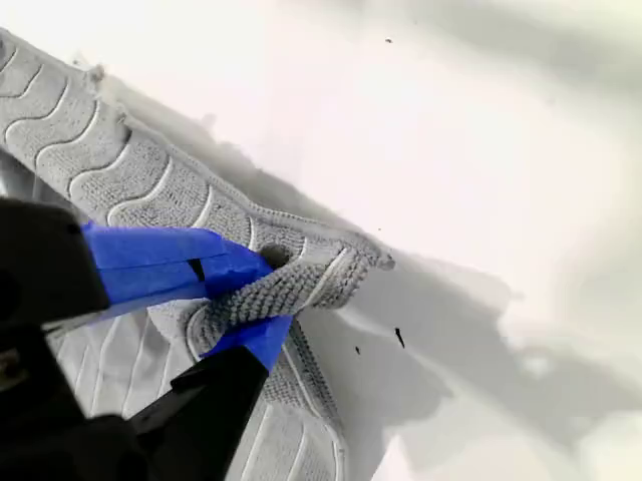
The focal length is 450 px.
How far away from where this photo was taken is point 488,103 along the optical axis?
0.147 metres

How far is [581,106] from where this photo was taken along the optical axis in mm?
134

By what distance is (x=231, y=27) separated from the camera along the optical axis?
0.192 m

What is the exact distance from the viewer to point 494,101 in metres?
0.146

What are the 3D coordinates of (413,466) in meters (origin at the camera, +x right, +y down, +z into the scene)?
(0.036, 0.093, 0.187)

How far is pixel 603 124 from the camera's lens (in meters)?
0.132

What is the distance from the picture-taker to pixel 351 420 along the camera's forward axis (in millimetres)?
199

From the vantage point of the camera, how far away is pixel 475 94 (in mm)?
149

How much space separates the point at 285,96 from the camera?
186 mm

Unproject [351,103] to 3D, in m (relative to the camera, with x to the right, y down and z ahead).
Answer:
(0.010, -0.052, 0.171)

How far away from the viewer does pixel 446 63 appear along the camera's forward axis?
0.151 m
